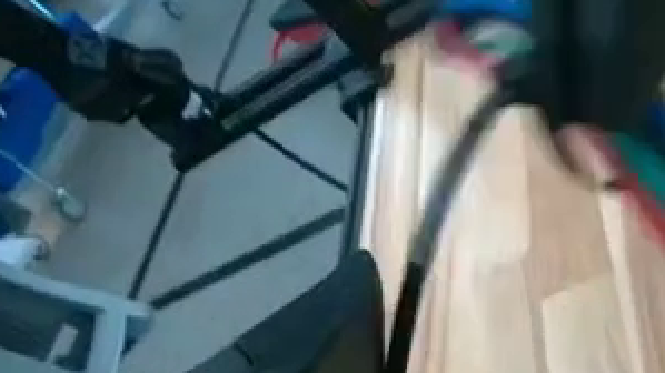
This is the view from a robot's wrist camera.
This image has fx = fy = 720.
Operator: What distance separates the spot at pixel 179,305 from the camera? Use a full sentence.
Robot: The range from the camera to the spot at pixel 179,305 is 2.49 m.
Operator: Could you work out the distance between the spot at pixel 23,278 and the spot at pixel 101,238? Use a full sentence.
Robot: The straight-line distance between the spot at pixel 23,278 and the spot at pixel 101,238 is 1.85 m.
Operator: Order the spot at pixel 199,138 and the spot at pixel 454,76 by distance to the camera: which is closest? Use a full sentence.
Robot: Out of the spot at pixel 199,138 and the spot at pixel 454,76, closest to the camera is the spot at pixel 454,76.
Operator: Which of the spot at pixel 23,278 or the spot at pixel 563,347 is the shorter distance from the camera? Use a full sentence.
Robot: Checking the spot at pixel 23,278 against the spot at pixel 563,347, the one with less depth is the spot at pixel 563,347.
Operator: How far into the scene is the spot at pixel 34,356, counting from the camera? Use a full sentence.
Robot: The camera is separated from the spot at pixel 34,356 by 1.52 m.
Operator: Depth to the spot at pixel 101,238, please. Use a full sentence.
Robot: The z-distance from the camera to the spot at pixel 101,238 is 3.38 m.
